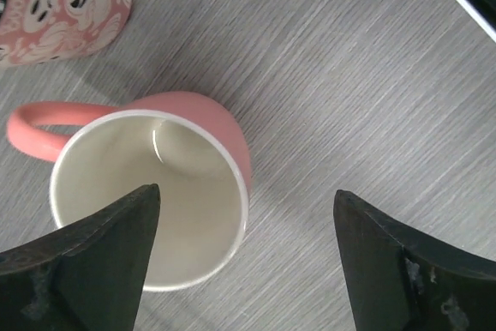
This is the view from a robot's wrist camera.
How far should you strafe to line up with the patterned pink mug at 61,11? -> Just about 7.3 centimetres to the left.
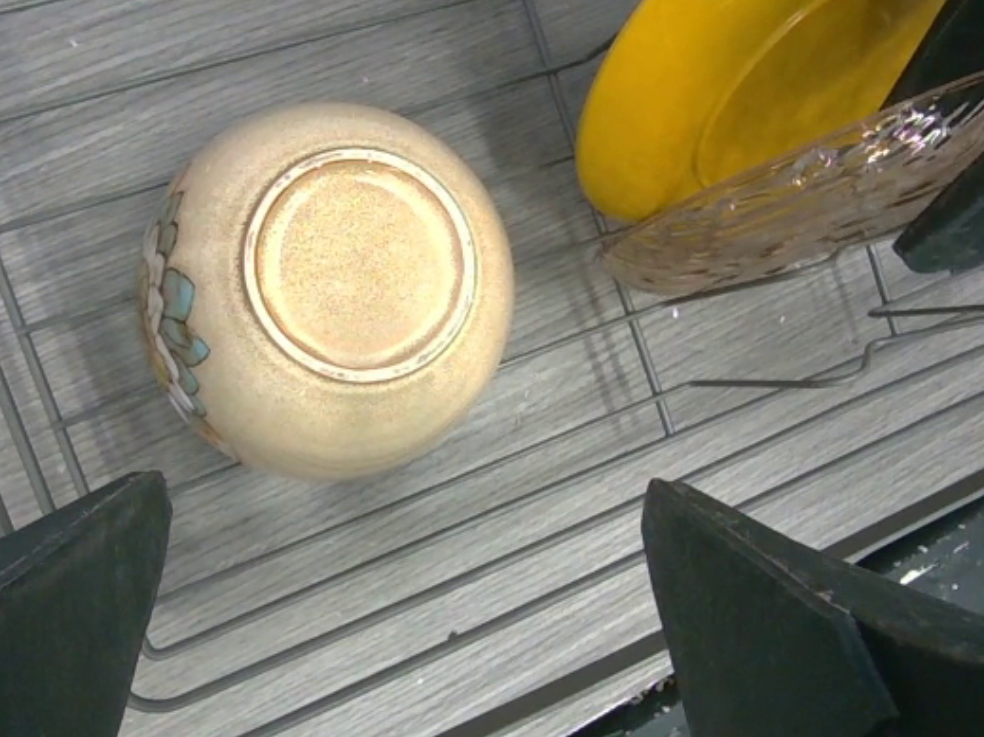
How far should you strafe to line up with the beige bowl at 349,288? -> Just about 1.3 centimetres to the left.
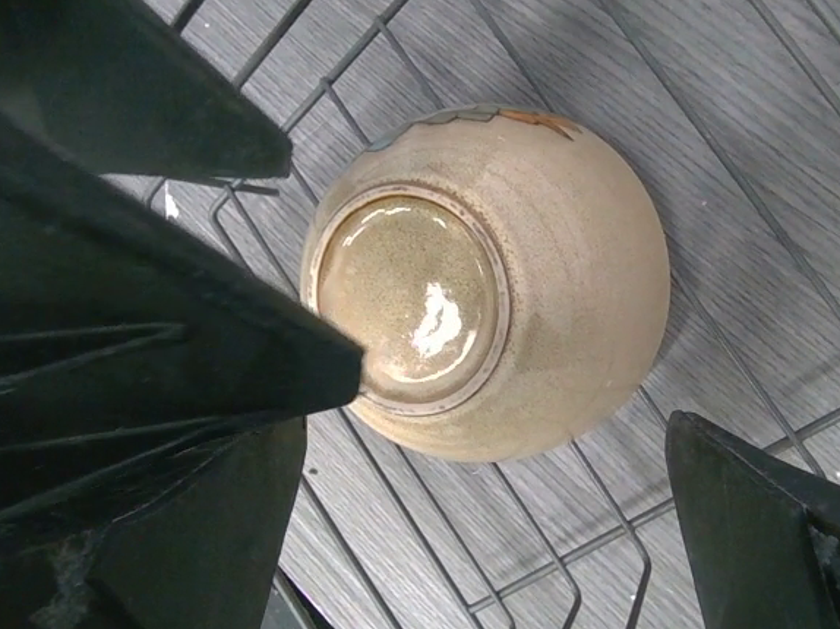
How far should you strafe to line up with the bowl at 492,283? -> Just about 0.3 centimetres to the right.
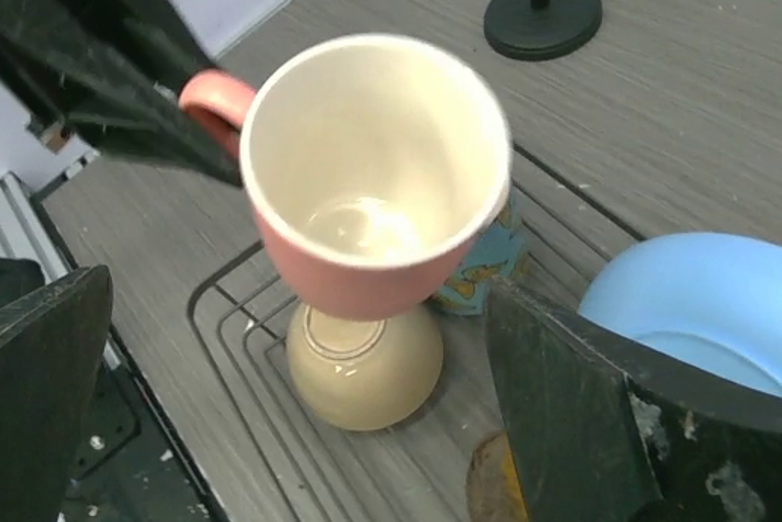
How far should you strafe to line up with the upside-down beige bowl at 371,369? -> Just about 4.6 centimetres to the right.
